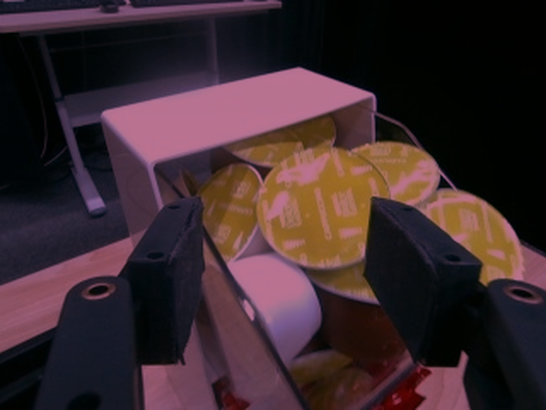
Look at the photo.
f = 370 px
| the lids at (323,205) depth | 5.9 inches |
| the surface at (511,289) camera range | 2.7 inches |
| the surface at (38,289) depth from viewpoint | 15.6 inches |
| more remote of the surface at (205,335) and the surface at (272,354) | the surface at (205,335) |
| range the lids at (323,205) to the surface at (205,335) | 3.5 inches |
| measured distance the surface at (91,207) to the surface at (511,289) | 64.1 inches |
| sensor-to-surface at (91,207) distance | 58.6 inches |
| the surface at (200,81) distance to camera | 74.5 inches |
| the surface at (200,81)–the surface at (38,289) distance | 65.7 inches |
